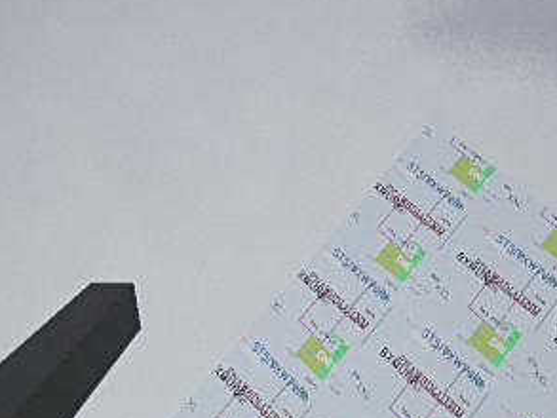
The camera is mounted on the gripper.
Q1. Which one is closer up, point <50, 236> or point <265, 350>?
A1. point <265, 350>

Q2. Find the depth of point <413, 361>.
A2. 36.0 cm

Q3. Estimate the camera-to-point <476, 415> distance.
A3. 34.3 cm

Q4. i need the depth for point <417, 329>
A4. 36.2 cm

